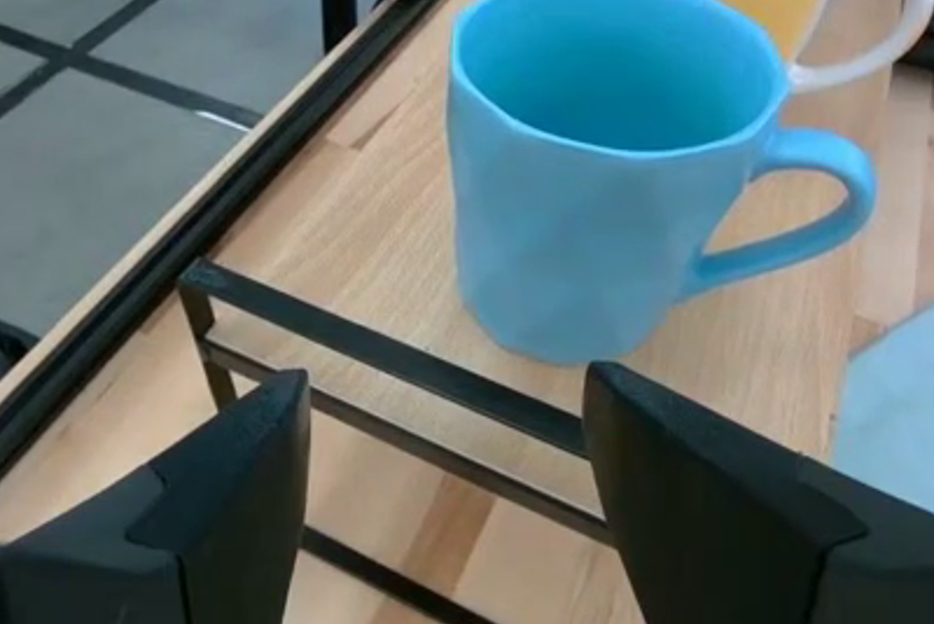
Could you tell me how far to the left or right the blue mug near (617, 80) is from the fingers (millimeters)?
65 right
With 60 mm more along my pointing direction, would I still be short of the blue mug? Return a boolean.
true
